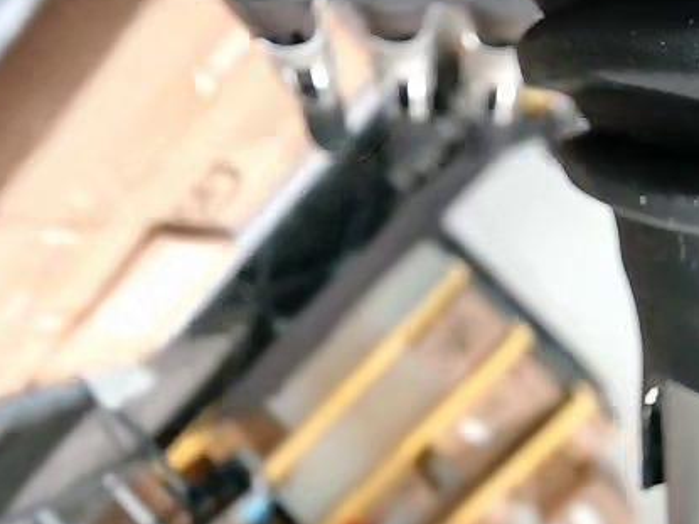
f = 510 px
- At what distance from the camera does the spot at pixel (554,42) appear (centimeters)? Tell me briefly.
- Estimated at 6.1 cm.
- How far are the spot at pixel (554,42) and the spot at pixel (681,216) from each other (centimeters)? Tell me briefly.
- The distance is about 2.6 cm.
- Measured from the camera, is the spot at pixel (694,86) farther than the spot at pixel (255,5)? (yes/no)
- no
